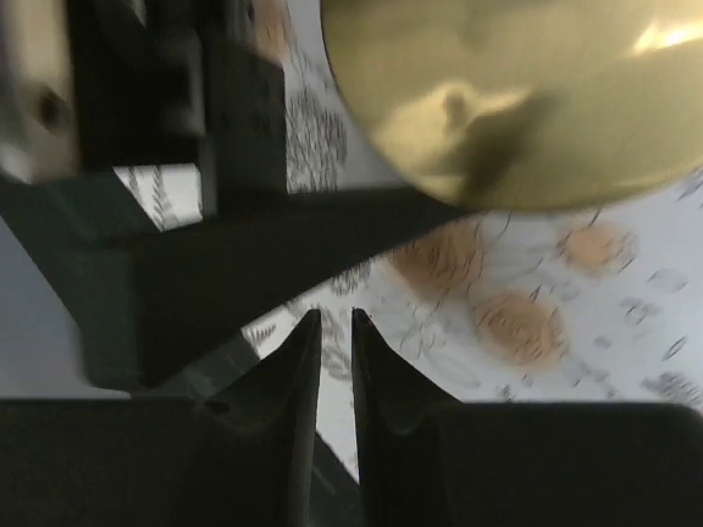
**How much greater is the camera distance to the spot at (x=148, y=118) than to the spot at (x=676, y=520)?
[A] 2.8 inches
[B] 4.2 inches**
[A] 2.8 inches

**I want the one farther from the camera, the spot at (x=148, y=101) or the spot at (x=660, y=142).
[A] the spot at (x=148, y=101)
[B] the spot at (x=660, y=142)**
[A] the spot at (x=148, y=101)

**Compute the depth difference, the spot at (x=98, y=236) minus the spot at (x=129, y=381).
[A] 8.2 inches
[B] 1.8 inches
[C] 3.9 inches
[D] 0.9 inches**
[A] 8.2 inches

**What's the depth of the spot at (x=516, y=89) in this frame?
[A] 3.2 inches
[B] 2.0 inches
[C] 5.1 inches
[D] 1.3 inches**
[A] 3.2 inches

